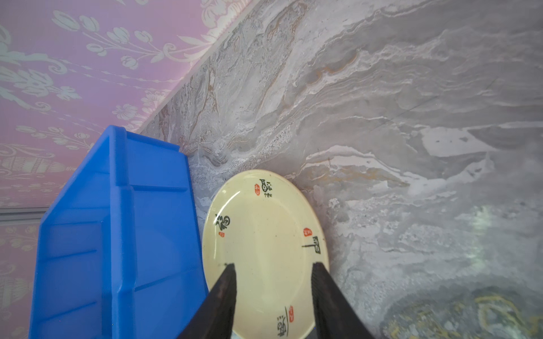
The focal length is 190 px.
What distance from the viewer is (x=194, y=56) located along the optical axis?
32.9 cm

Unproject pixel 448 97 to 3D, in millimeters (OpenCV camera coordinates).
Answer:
(123, -45, 134)

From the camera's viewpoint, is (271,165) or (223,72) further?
(223,72)

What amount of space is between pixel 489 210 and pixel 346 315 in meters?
0.123

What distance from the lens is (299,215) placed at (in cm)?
17.7

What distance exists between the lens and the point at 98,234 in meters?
0.428

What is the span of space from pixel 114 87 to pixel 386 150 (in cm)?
43.2

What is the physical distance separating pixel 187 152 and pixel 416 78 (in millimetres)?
290

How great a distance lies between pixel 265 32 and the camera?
23.7 cm

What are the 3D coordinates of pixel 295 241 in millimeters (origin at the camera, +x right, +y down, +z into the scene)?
(22, 68, 179)

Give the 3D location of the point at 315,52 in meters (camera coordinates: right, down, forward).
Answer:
(0.044, -0.108, 0.195)

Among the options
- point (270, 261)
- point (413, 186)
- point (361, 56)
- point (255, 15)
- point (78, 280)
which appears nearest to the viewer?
point (413, 186)

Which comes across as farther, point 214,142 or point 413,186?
point 214,142

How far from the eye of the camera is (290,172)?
0.195m

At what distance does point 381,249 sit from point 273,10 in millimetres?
267

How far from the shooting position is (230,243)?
223mm

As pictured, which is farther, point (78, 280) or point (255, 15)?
point (78, 280)

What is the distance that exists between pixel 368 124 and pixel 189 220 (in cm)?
23.5

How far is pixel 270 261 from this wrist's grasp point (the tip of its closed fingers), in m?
0.107

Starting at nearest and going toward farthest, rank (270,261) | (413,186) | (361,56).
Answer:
(413,186) → (361,56) → (270,261)

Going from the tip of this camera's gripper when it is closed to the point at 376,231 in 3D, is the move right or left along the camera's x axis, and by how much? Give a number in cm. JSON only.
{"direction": "right", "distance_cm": 8.1}

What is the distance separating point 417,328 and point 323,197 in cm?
10.2

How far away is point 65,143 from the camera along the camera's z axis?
42.0 centimetres

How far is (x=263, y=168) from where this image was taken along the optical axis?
0.214 m

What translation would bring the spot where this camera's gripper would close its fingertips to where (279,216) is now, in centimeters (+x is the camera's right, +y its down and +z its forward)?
(0.8, -0.2, 9.7)

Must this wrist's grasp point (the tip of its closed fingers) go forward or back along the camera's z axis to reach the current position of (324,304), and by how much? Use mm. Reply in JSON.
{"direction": "back", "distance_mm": 21}

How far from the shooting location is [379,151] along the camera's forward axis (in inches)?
6.04
